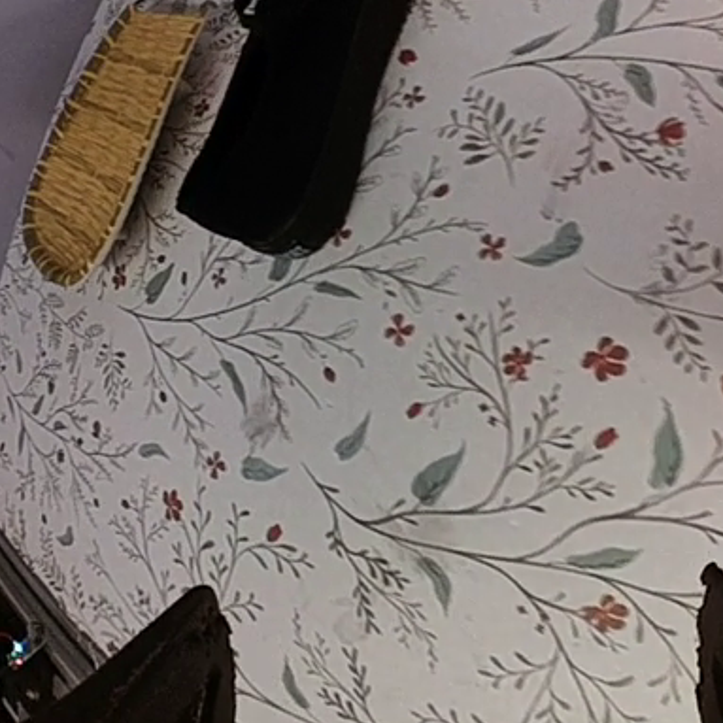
Which way should the camera turn, left or right, for the floral cloth seen at (686,289) to leave the frame before whatever is at the centre of the current view does? left
Which of the gripper's sides, right or left, faces away from the shoe seen at (270,182) from the wrist camera's view? right
